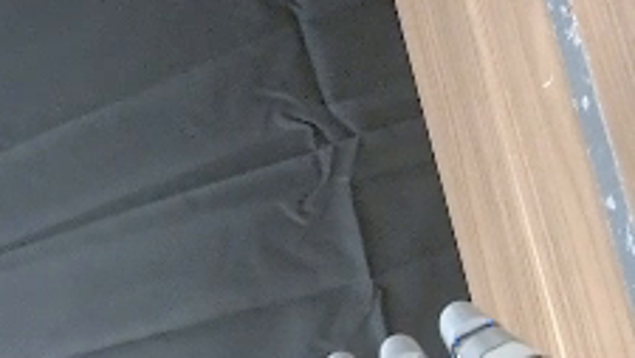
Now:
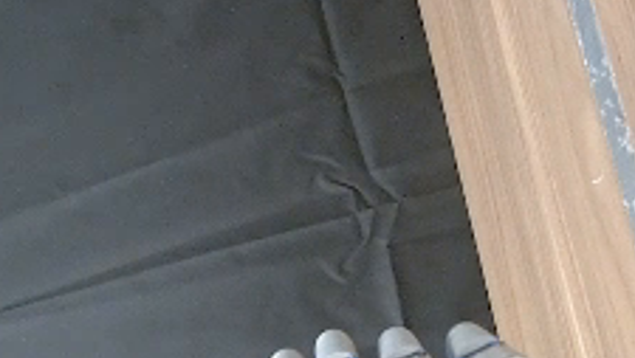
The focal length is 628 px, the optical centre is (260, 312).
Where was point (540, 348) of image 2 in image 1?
[501, 274]
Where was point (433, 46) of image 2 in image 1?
out of view
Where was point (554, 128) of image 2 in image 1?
[505, 33]
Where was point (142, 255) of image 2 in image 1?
[95, 204]
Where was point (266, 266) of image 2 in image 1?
[224, 210]
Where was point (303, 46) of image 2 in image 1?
out of view
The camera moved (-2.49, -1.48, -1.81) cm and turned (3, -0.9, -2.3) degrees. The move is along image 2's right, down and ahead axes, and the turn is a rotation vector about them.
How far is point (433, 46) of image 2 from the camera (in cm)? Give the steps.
Match in image 1: out of view, so can't triangulate
Depth by eye: about 53.5 cm
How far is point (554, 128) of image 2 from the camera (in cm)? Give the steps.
Match in image 1: (505, 33)
Lens distortion: small, but non-square pixels can throw off triangulation
Depth by eye: about 32.4 cm
